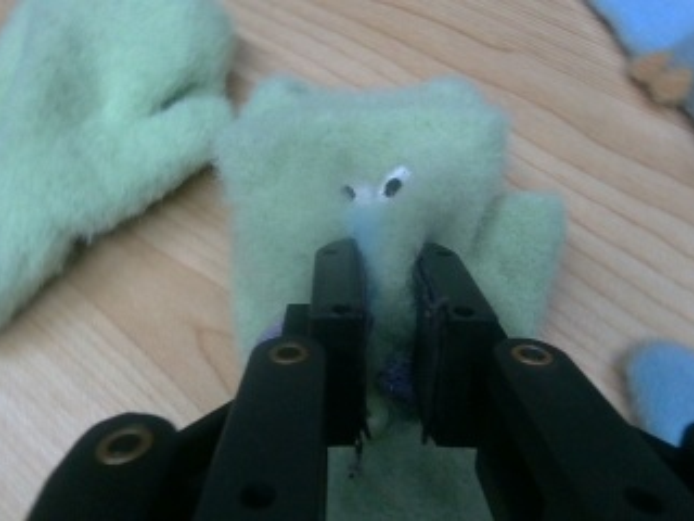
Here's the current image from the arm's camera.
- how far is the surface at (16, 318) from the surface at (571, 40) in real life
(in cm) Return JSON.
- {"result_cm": 18.4}
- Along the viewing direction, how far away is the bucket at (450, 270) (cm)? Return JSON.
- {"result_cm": null}
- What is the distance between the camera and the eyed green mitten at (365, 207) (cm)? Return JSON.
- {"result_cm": 9.1}
